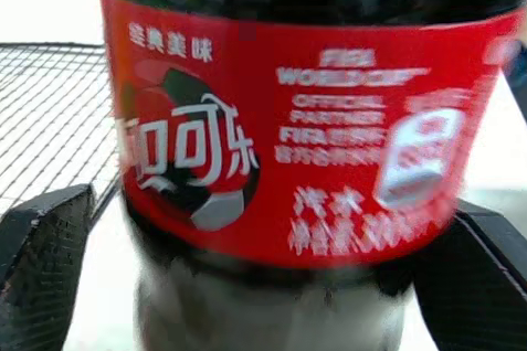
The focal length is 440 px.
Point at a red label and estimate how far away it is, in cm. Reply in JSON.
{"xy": [285, 145], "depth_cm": 5.4}
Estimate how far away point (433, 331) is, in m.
0.080
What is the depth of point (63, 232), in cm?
8.0
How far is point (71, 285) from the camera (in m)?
0.083
